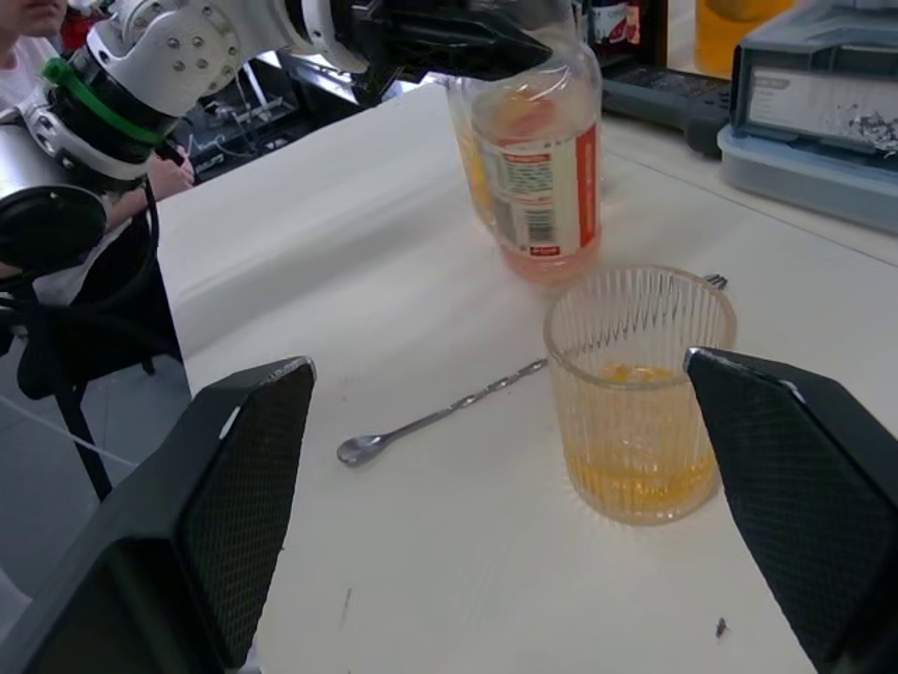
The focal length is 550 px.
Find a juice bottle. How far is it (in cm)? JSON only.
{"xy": [538, 120], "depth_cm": 29.2}
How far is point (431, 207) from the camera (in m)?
0.485
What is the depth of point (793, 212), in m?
0.366
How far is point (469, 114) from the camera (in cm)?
31.8
